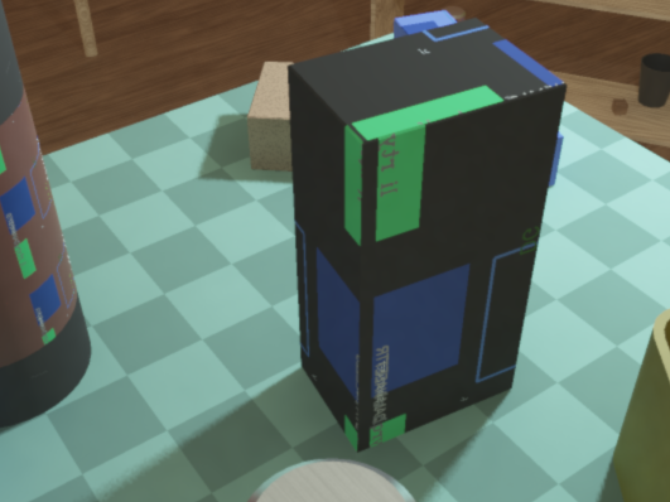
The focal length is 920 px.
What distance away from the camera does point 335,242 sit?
0.371 meters

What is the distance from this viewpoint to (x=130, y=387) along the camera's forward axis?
0.462 m

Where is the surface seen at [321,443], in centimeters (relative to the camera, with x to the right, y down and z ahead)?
(-0.7, 9.1, 43.5)

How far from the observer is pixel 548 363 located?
47.3 centimetres

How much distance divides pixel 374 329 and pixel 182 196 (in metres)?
0.242

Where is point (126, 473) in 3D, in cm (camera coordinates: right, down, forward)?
(-9.6, 10.3, 42.2)

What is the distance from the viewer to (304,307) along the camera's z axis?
43.5cm

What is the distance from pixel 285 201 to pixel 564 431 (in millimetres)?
231

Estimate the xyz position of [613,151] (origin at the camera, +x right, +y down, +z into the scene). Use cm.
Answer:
(18.7, -6.6, 61.8)

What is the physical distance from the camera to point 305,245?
406 mm

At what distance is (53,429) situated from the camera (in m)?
0.442

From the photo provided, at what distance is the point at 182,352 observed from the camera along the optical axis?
1.576 feet

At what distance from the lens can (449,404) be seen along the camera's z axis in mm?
441

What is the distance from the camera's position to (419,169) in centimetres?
33.8
